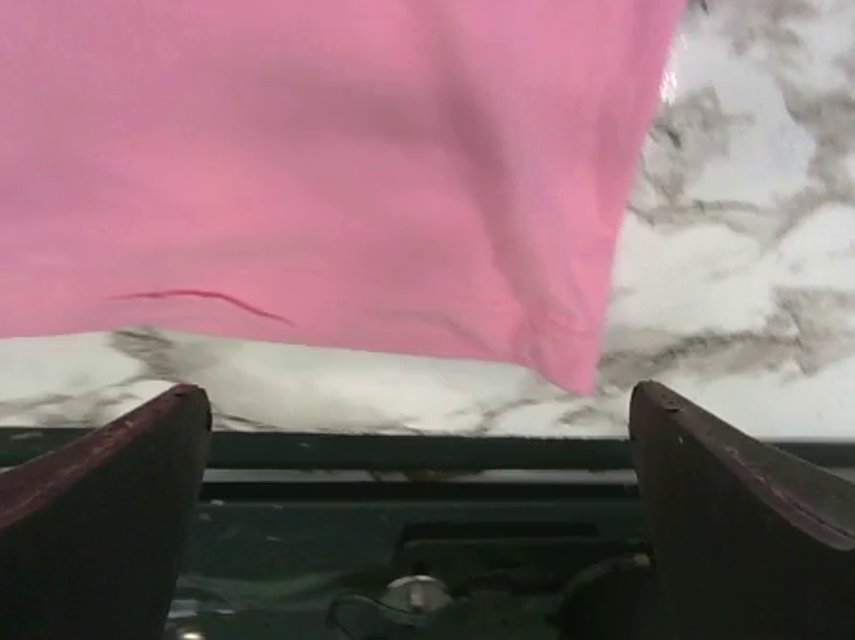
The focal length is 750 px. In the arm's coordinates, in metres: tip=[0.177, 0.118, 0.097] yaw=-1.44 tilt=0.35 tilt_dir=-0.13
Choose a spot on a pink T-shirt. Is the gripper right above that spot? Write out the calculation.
Pink T-shirt: pixel (262, 91)
Where the gripper would land: (399, 226)
Gap right in the image ~ -0.035 m
Gap up in the image ~ 0.042 m
Image right, in the arm's axes = (cos(yaw), sin(yaw)) = (cos(-1.44), sin(-1.44)) = (0.130, -0.991)
Image up, in the arm's axes = (-sin(yaw), cos(yaw)) = (0.991, 0.130)
Move = gap right * image right + gap up * image up = -0.035 * (0.130, -0.991) + 0.042 * (0.991, 0.130) = (0.037, 0.040) m
Goal = tip + move = (0.177, 0.118) + (0.037, 0.040) = (0.214, 0.158) m
Distance to move = sqrt(0.037**2 + 0.040**2) = 0.054 m
Lined up (within 0.02 m)? 0.054 >= 0.02, so no
